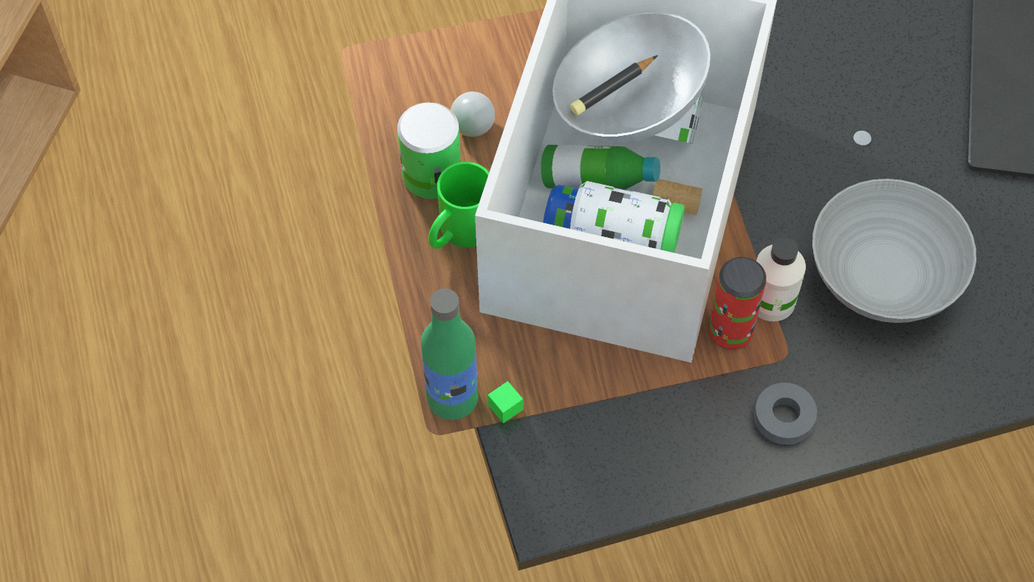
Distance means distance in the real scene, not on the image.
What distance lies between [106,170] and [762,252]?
155.6 cm

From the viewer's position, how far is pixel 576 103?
2035 mm

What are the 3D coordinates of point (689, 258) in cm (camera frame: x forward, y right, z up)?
(185.4, 18.5, 3.5)

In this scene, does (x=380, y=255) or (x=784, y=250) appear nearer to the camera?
(x=784, y=250)

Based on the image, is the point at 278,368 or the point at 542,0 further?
the point at 542,0

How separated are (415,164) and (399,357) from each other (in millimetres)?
920

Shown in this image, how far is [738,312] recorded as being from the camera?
6.444 ft

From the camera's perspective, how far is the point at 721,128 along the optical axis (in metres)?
2.199

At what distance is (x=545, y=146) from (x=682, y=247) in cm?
22.3

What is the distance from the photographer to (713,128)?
219.9 centimetres

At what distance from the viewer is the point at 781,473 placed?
1971 mm

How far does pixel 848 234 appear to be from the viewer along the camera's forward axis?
83.07 inches

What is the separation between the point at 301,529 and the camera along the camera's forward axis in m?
2.810

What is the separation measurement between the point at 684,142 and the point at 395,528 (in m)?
0.941

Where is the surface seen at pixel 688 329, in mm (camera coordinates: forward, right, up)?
(1971, 196, -43)

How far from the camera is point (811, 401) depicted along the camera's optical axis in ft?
6.542

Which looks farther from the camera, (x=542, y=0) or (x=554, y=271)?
(x=542, y=0)
